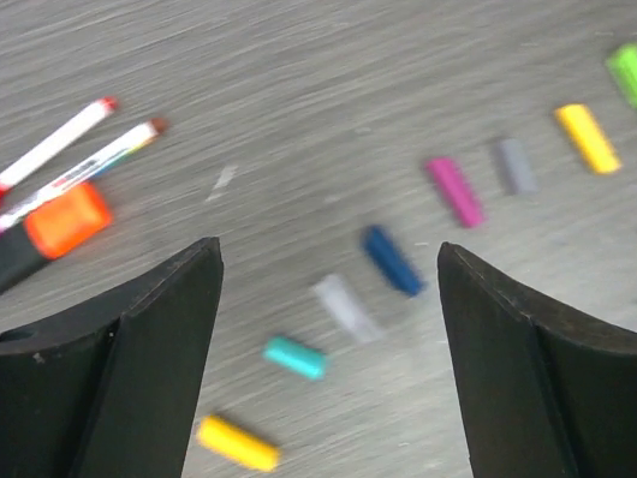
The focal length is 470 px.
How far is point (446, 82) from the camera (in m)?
0.266
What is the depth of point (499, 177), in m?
0.260
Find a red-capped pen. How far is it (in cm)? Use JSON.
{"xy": [36, 159], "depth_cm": 25.0}
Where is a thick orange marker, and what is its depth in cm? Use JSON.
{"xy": [65, 221], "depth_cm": 23.8}
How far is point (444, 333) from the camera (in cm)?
24.9
